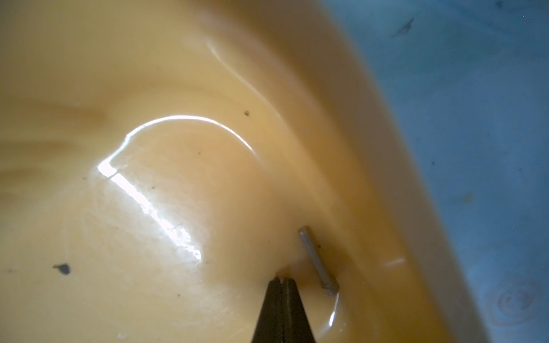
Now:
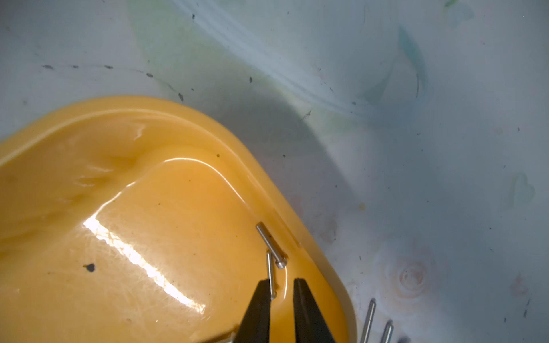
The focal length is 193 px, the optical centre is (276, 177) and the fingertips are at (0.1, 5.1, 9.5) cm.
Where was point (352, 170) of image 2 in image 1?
[461, 137]
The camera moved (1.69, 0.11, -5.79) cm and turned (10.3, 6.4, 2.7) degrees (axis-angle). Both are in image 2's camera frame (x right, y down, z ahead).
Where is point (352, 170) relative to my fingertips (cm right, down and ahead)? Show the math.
Match in image 1: (461, 137)
Lens distortion: small
Corrected for the turn = (461, 137) rotated by (-10.3, -6.4, -2.7) degrees = (419, 167)
Shift in x = 419 − 352 = 67 px
Pixels from centre = 419 − 276 = 143 px
Depth = (focal length × move right − pixels from centre × move ahead) ÷ shift = (193 × 1.69 − 143 × (-5.79)) ÷ 67 = (326.17 − (-827.97)) ÷ 67 = 1154.14 ÷ 67 = 17.2 cm
Right of the camera = (x − centre x) × depth ÷ focal length = (352 − 276) × 17.2 ÷ 193 = 6.8 cm
Down from the camera = (y − centre y) × depth ÷ focal length = (170 − 177) × 17.2 ÷ 193 = -0.6 cm
Offset = (right, down, depth) − fingertips = (6.8, -0.6, 17.2) − (0.1, 5.1, 9.5) = (6.7, -5.7, 7.7) cm
Between the fingers? no
